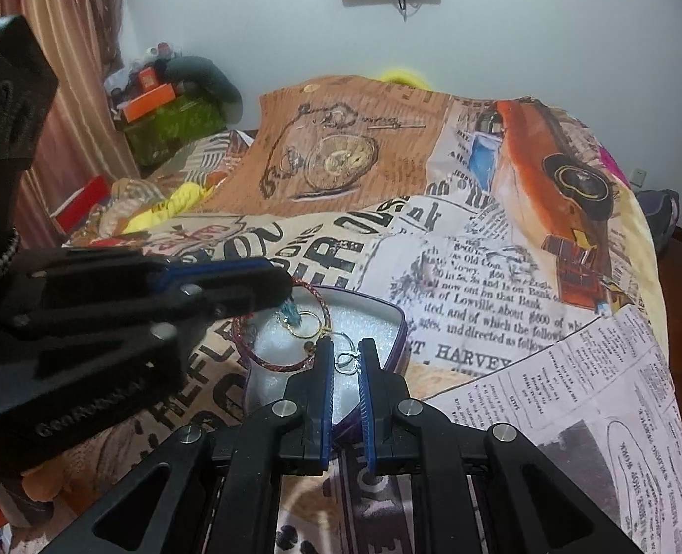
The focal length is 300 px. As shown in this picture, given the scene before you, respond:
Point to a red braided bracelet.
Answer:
(276, 365)

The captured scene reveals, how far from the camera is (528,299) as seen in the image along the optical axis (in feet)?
0.609

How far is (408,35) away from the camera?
947mm

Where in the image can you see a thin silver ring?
[346, 360]

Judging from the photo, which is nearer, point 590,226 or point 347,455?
point 347,455

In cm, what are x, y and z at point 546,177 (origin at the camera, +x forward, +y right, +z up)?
(41.7, 35.2, 17.0)

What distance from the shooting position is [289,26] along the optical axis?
3.474 ft

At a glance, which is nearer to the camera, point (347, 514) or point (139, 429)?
point (347, 514)

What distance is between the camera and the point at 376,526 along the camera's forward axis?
107 mm

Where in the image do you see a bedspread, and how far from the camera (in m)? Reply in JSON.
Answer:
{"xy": [473, 269], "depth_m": 0.214}

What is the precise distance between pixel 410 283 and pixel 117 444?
0.747ft

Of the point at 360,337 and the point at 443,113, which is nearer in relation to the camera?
the point at 360,337

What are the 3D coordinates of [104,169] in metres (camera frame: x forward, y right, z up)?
(1.309, -1.390, 0.628)

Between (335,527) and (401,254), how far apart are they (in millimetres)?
188

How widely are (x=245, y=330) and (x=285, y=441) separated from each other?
0.111 m

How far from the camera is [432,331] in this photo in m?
0.187

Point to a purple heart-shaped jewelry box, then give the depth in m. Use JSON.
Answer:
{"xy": [396, 337], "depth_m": 0.162}

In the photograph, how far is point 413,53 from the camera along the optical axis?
1.005 m

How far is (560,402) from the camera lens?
0.133 m

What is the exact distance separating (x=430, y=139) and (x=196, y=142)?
3.116 ft

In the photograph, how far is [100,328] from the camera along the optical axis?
6.6cm

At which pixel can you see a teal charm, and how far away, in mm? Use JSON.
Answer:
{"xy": [295, 319], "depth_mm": 180}

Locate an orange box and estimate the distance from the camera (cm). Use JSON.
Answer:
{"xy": [149, 95], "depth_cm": 106.1}
